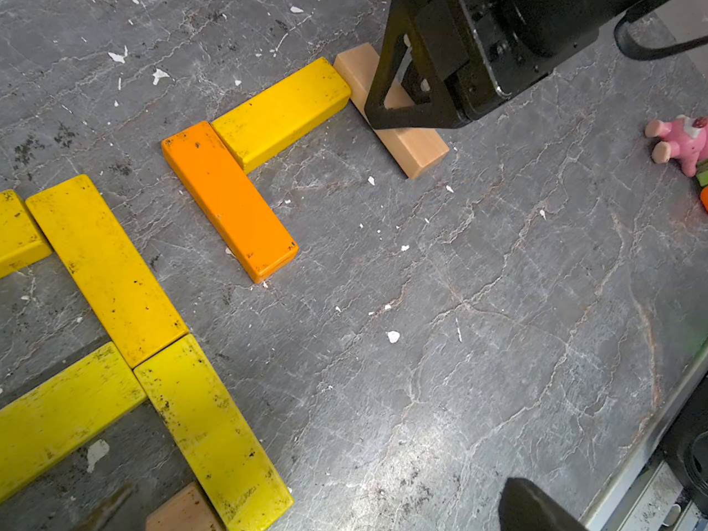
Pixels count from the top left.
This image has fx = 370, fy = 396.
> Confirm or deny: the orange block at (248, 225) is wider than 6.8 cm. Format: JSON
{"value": false}
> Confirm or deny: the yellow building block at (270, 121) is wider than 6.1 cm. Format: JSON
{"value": false}
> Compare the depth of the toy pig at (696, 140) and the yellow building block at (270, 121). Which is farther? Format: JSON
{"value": "toy pig"}
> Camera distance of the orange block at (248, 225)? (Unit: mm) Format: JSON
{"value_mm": 200}
